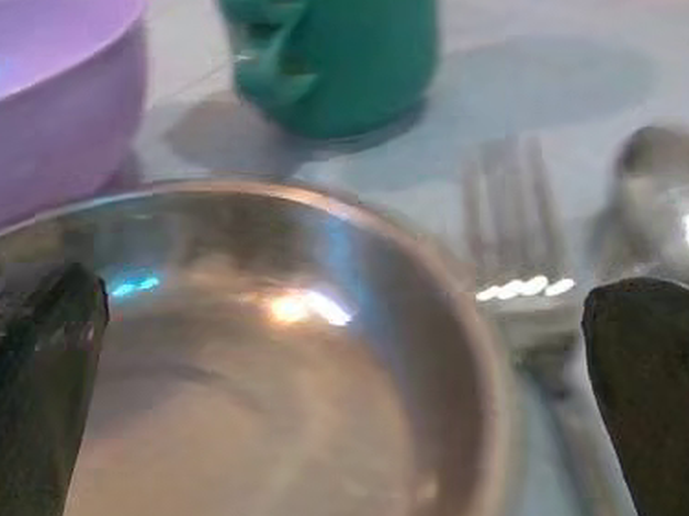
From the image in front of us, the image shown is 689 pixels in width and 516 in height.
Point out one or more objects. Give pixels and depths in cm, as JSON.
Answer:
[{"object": "plate", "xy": [254, 410], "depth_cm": 17.2}]

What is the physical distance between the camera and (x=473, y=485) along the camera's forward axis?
0.128 meters

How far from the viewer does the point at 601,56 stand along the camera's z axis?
316 mm

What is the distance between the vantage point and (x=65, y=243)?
198 mm

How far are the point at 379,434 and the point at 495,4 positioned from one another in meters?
0.286

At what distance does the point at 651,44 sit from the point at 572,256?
0.514 ft

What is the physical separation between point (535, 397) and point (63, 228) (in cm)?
12.8

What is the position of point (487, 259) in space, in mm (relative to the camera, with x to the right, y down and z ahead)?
(38, 0, 207)

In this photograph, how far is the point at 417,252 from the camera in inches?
6.64

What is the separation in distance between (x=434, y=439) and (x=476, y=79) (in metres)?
0.203

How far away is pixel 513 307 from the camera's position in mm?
184

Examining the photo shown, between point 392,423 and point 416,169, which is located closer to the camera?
point 392,423

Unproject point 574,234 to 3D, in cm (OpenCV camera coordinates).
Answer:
(6.3, -0.7, 21.5)

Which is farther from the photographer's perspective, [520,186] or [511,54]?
[511,54]

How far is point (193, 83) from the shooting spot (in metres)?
0.346

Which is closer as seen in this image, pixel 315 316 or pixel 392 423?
pixel 392 423

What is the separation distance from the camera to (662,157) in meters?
0.202

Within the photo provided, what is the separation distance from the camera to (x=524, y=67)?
1.042 feet
